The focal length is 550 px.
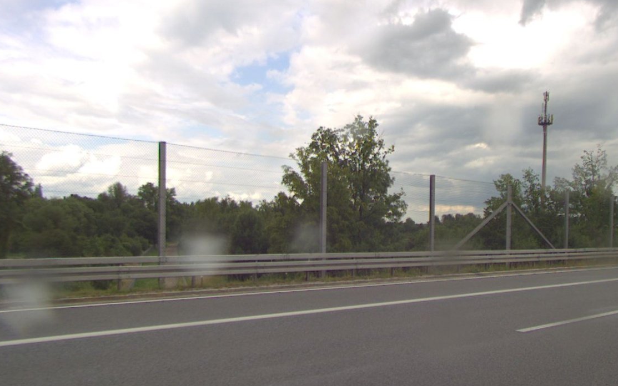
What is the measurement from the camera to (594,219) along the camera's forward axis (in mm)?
74463

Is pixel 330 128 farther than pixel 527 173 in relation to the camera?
No

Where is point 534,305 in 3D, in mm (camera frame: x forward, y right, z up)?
(11492, 4842, -2309)

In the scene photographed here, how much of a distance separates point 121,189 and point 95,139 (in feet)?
4.57

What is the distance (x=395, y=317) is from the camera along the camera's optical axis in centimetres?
977

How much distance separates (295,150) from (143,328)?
30706 millimetres

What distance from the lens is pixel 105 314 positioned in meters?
10.2

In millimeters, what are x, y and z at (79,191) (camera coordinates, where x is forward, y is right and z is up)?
(14743, -5980, 21)

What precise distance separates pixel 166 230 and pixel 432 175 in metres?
12.0

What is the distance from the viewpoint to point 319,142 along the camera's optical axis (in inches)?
1762

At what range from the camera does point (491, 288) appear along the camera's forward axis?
1513 centimetres

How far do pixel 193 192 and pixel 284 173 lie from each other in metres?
23.4

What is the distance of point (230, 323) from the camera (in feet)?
30.7

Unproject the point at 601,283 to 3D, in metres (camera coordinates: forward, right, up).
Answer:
(16.55, 9.06, -2.70)

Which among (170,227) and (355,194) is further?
(355,194)

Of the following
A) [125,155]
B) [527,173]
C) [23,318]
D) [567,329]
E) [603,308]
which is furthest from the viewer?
[527,173]

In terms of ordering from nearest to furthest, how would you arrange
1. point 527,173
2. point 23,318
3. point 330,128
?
point 23,318, point 330,128, point 527,173

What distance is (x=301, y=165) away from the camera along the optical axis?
37930 mm

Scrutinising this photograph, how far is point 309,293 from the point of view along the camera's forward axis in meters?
13.9

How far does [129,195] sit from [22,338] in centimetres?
769

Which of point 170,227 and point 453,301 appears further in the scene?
point 170,227

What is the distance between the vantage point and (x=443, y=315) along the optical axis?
9974 millimetres

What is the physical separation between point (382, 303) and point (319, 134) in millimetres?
32373
